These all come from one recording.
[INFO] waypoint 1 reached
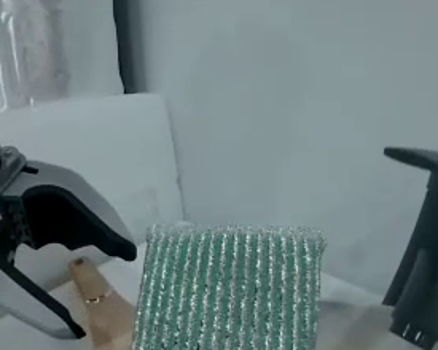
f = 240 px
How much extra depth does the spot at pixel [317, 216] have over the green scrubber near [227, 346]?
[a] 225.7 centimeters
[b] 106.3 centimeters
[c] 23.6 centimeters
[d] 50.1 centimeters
[c]
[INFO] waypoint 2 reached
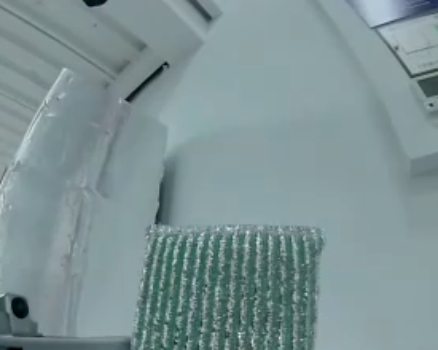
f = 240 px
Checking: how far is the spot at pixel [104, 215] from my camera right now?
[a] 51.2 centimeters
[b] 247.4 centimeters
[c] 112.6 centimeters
[a]
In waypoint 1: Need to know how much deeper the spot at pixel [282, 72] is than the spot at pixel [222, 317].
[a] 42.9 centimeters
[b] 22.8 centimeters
[b]
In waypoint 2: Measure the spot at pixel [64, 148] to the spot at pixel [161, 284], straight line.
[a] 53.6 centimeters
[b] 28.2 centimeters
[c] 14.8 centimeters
[a]
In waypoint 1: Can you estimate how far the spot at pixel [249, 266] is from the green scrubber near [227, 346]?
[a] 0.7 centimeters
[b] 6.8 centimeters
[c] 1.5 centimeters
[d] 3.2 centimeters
[d]
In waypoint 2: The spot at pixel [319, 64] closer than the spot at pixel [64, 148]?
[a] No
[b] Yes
[a]
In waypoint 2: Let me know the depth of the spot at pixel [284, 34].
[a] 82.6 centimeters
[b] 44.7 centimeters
[a]
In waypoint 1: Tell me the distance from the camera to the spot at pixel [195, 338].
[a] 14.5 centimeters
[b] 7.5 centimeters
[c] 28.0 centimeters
[b]
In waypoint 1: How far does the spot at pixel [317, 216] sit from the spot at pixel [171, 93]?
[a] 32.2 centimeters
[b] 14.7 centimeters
[a]
